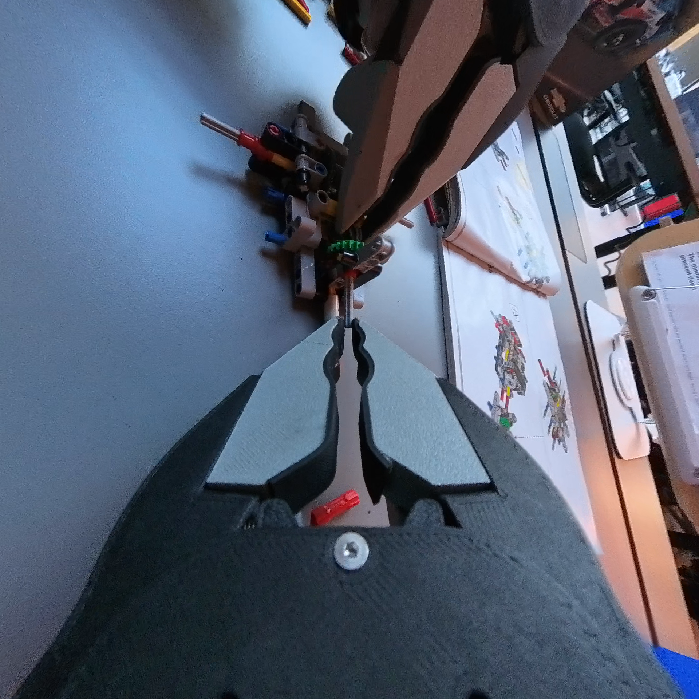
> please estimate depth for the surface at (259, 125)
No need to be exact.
16 cm.
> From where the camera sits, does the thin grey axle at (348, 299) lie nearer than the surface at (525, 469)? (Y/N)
N.
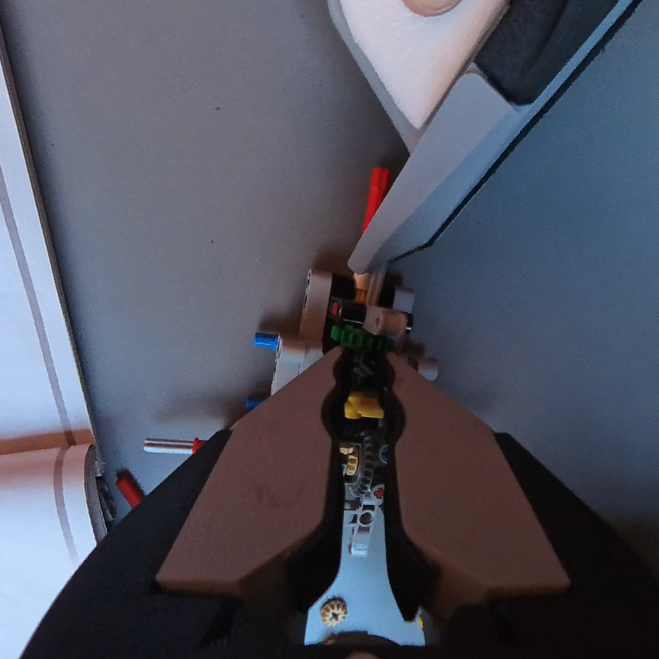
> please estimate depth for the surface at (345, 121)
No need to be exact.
16 cm.
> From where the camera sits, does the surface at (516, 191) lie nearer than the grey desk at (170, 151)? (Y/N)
N.
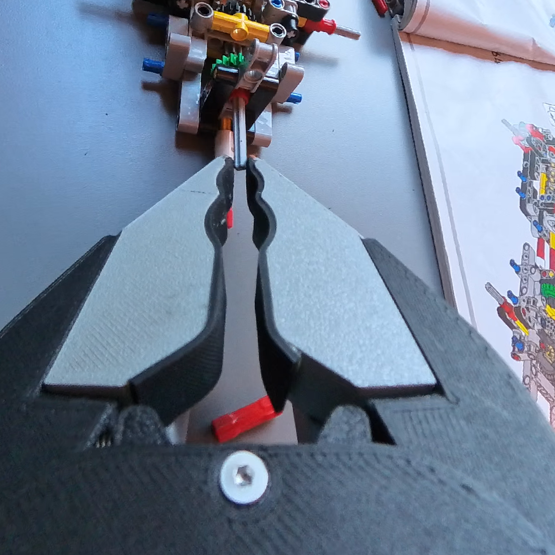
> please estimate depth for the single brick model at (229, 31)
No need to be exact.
15 cm.
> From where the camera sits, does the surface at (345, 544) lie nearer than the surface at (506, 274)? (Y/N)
Y.
